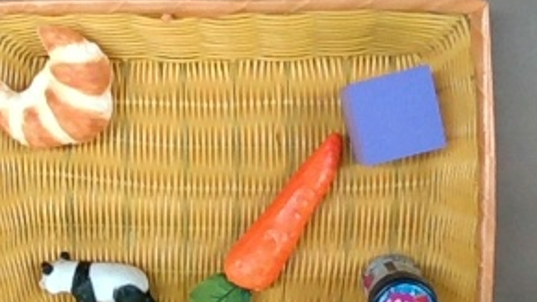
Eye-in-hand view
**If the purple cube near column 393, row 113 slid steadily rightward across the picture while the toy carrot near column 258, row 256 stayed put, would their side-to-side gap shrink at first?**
No

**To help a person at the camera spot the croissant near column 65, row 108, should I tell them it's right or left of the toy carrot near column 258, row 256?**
Left

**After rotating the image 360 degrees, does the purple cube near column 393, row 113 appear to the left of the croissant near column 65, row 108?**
No

